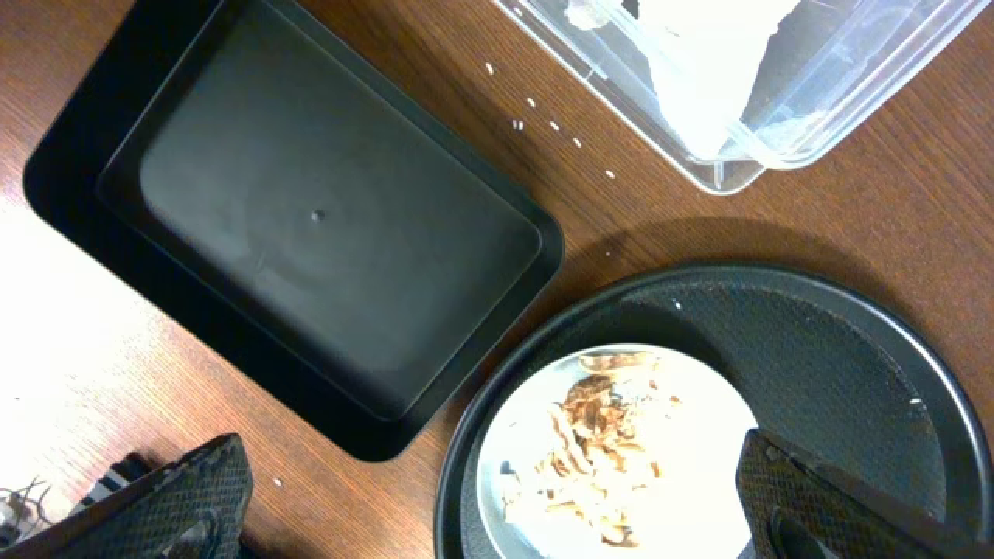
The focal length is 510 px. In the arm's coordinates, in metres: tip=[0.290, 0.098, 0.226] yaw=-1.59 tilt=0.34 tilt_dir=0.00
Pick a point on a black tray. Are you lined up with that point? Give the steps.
Black tray: at (246, 173)
Where the gripper would land: (500, 292)
Offset right in the image ≈ -0.163 m
Offset up in the image ≈ 0.075 m
Image right, in the arm's axes = (cos(yaw), sin(yaw)) = (cos(-1.59), sin(-1.59)) = (-0.019, -1.000)
Image up, in the arm's axes = (-sin(yaw), cos(yaw)) = (1.000, -0.019)
Move = offset right × image right + offset up × image up = -0.163 × (-0.019, -1.000) + 0.075 × (1.000, -0.019) = (0.078, 0.162) m
New position = tip + move = (0.290, 0.098) + (0.078, 0.162) = (0.368, 0.260) m
Distance to move = √(0.078² + 0.162²) = 0.180 m
Lined up (within 0.02 m)? 0.180 ≥ 0.02, so no
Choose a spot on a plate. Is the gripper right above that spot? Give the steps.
Plate: at (705, 424)
Where the gripper would land: (500, 292)
Offset right in the image ≈ 0.138 m
Offset up in the image ≈ -0.086 m
Image right, in the arm's axes = (cos(yaw), sin(yaw)) = (cos(-1.59), sin(-1.59)) = (-0.019, -1.000)
Image up, in the arm's axes = (-sin(yaw), cos(yaw)) = (1.000, -0.019)
Move = offset right × image right + offset up × image up = 0.138 × (-0.019, -1.000) + (-0.086) × (1.000, -0.019) = (-0.089, -0.136) m
New position = tip + move = (0.290, 0.098) + (-0.089, -0.136) = (0.201, -0.038) m
Distance to move = √((-0.089)² + (-0.136)²) = 0.163 m
Lined up (within 0.02 m)? 0.163 ≥ 0.02, so no
